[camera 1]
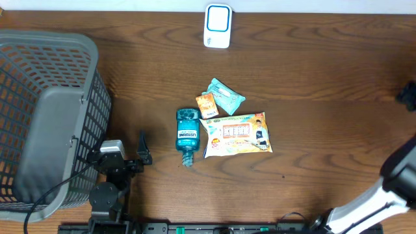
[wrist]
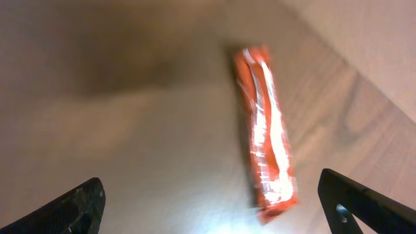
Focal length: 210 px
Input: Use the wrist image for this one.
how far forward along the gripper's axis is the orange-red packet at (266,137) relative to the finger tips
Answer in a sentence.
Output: The gripper's remaining advance to be level with the orange-red packet at (266,137) is 11.7 centimetres.
